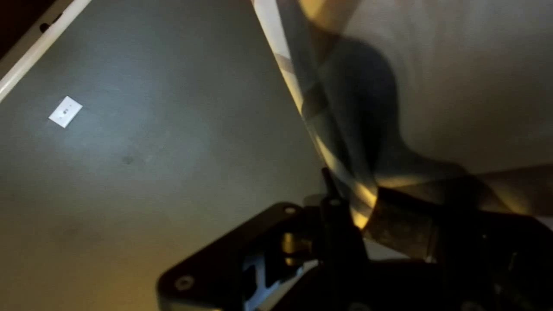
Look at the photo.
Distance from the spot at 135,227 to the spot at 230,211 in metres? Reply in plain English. Estimated: 0.42 m.
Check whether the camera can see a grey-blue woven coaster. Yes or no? no
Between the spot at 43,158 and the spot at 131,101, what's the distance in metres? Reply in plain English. That's roughly 0.43 m.
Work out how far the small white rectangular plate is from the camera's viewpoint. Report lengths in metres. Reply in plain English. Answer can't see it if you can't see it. The small white rectangular plate sits about 1.34 m away.
